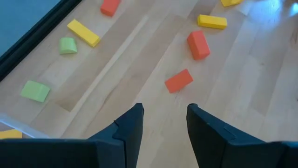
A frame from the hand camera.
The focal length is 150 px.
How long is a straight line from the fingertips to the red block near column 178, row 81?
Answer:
I'd put it at 22.3 cm.
